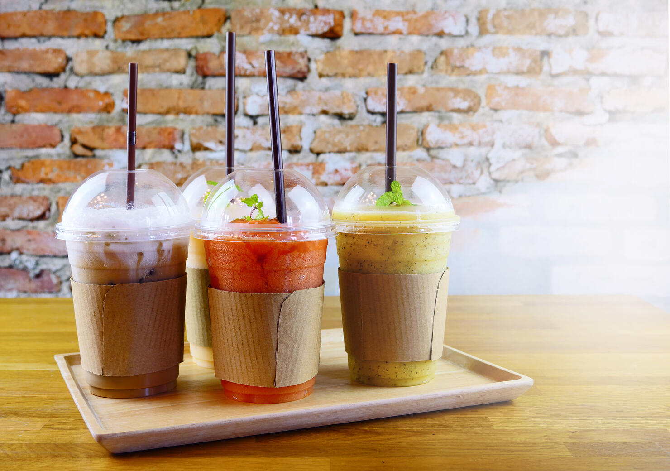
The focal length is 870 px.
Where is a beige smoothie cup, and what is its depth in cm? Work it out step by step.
Location: (128, 280)
Endpoints: (125, 170), (132, 396)
Apparent size = √((132 − 125)² + (396 − 170)²) = 226 px
Physical size ≈ 16.4 cm
Depth = focal length × physical size ÷ apparent size = 870 × 16.4 ÷ 226 = 63.1 cm
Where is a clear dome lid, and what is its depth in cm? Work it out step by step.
Location: (261, 208)
Endpoints: (203, 208), (327, 209)
Apparent size = √((327 − 203)² + (209 − 208)²) = 124 px
Physical size ≈ 9.0 cm
Depth = focal length × physical size ÷ apparent size = 870 × 9.0 ÷ 124 = 63.1 cm
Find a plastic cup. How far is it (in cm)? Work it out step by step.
Location: (265, 249)
Endpoints: (263, 170), (267, 402)
Apparent size = √((267 − 263)² + (402 − 170)²) = 232 px
Physical size ≈ 16.5 cm
Depth = focal length × physical size ÷ apparent size = 870 × 16.5 ÷ 232 = 61.9 cm
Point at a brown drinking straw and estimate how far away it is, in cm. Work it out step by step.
Location: (276, 136)
Endpoints: (269, 50), (281, 223)
Apparent size = √((281 − 269)² + (223 − 50)²) = 173 px
Physical size ≈ 12.6 cm
Depth = focal length × physical size ÷ apparent size = 870 × 12.6 ÷ 173 = 63.4 cm
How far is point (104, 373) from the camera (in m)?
0.63
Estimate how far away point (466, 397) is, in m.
0.62
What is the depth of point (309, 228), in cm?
62.2
